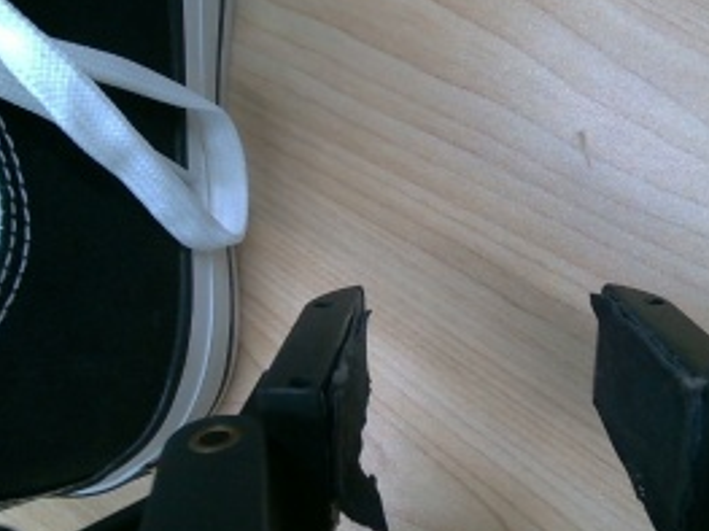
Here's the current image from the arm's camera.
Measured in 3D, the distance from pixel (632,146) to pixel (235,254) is 11.0 centimeters.
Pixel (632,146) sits 14.9 centimeters from the camera.
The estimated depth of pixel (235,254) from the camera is 16.5 centimeters.
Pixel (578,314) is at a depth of 14.8 centimeters.
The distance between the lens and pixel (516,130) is 15.5 centimeters.
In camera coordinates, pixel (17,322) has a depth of 10.7 centimeters.
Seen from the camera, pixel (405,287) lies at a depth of 15.7 centimeters.
